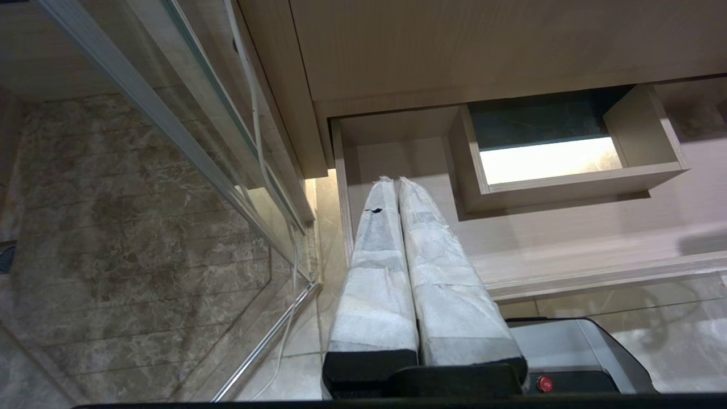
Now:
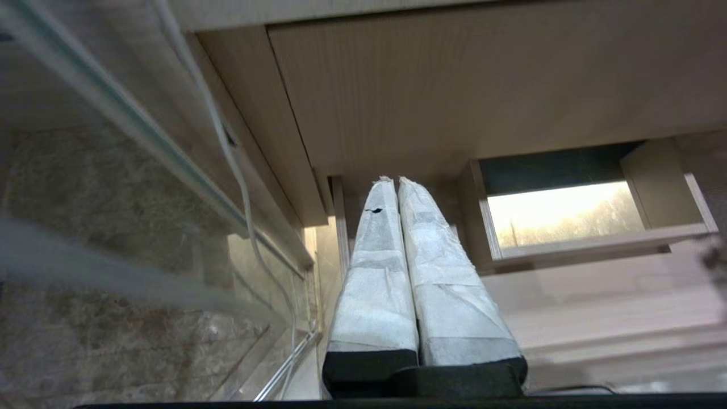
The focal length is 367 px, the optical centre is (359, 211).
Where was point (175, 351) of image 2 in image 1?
[181, 302]
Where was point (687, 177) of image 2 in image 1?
[663, 121]
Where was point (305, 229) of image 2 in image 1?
[306, 181]
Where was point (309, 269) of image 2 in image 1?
[309, 225]
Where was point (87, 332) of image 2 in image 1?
[98, 285]
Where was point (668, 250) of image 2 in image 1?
[647, 195]
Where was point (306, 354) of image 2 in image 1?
[307, 305]
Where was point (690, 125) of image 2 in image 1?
[663, 69]
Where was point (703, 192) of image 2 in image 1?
[680, 144]
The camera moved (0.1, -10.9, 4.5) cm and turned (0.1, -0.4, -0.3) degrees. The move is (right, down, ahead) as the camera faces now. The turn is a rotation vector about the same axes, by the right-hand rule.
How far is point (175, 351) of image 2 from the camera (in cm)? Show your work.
In image 1: (181, 302)
Lens distortion: small
Without the rotation = (181, 302) rotated by (-0.1, 0.4, 0.3) degrees = (184, 301)
Disparity in y = 301 - 351 = -50 px
Pixels from centre = 301 - 211 = 90 px
Depth = (focal length * move down - pixels from centre * move ahead) / disparity = (367 * (-10.9) - 90 * 4.5) / (-50) = (-4000.3 - 405) / (-50) = -4405.3 / (-50) = 88.1 cm
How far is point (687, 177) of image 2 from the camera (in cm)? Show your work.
In image 1: (663, 121)
Lens distortion: too large to triangulate
Estimated depth ≈ 66.8 cm
